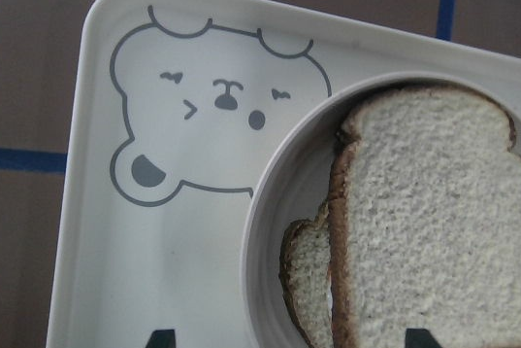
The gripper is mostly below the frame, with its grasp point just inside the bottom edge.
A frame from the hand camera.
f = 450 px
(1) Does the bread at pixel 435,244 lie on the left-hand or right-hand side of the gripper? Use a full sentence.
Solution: Relative to the gripper, the bread at pixel 435,244 is on the right.
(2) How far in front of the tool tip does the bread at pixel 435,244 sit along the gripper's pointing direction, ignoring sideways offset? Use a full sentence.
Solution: For the fingertips to be even with the bread at pixel 435,244, the arm must advance 6.3 centimeters.
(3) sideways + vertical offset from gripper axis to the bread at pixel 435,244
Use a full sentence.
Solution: In the end effector's frame, pointing the fingers straight at the bread at pixel 435,244 calls for a shift of 7.6 centimeters to the right and 2.2 centimeters up.
